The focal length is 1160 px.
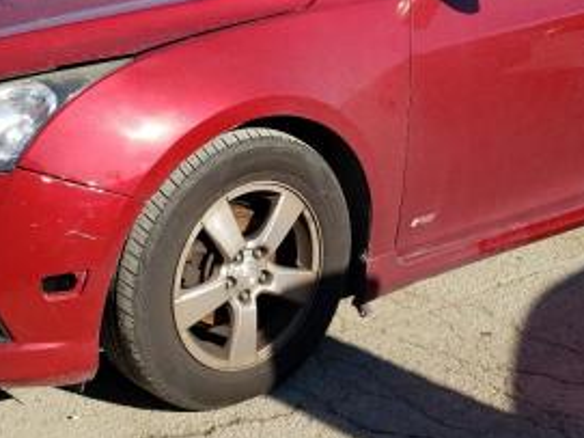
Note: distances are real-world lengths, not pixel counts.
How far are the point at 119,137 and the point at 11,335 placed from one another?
0.53m

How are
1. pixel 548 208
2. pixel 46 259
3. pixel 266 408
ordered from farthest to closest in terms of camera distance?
pixel 548 208 > pixel 266 408 > pixel 46 259

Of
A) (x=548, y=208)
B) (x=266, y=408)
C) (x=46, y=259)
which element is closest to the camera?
(x=46, y=259)

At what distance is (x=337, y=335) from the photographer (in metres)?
3.63

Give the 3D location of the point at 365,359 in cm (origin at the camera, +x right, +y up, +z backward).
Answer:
(22, -42, -349)

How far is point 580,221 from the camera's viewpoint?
3.97 m

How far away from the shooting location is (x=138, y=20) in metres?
2.79

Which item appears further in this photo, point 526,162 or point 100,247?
point 526,162

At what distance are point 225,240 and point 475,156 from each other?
92cm

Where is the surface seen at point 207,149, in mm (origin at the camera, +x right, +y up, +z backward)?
(-207, 170, -2842)

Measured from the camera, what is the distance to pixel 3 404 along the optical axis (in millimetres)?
3115

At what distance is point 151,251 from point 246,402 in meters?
0.62

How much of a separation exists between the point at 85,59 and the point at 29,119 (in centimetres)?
20

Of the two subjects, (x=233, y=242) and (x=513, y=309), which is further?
(x=513, y=309)

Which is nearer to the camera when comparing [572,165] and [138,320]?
[138,320]

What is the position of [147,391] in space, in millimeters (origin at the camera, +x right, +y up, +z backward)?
(-373, -444, -2999)

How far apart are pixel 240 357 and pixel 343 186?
57 cm

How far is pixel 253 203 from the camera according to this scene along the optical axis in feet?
10.1

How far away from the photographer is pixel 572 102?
3.73m

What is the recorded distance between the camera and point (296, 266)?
3190 millimetres

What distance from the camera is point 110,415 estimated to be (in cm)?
308

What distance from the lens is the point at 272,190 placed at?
9.94 feet

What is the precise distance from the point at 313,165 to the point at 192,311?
51cm
